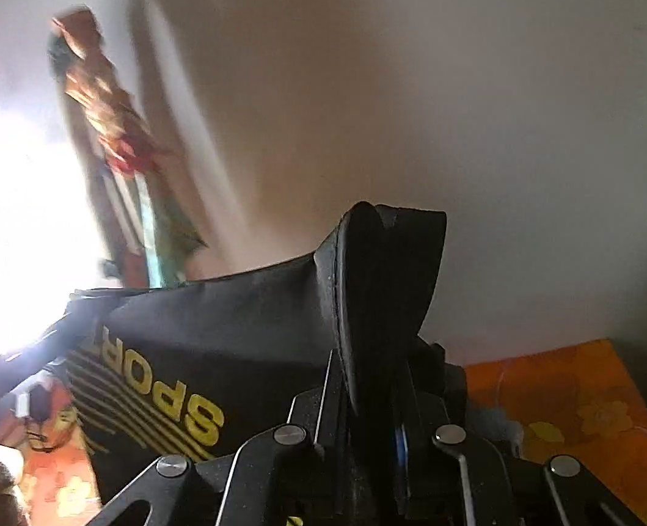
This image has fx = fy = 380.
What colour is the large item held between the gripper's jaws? It is black.
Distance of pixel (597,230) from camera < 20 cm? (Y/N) N
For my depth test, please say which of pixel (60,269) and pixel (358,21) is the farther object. pixel (60,269)
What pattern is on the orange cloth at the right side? A floral pattern.
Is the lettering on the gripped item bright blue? No, it's yellow.
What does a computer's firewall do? Filters network traffic.
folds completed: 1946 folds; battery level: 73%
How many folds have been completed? 1946 folds
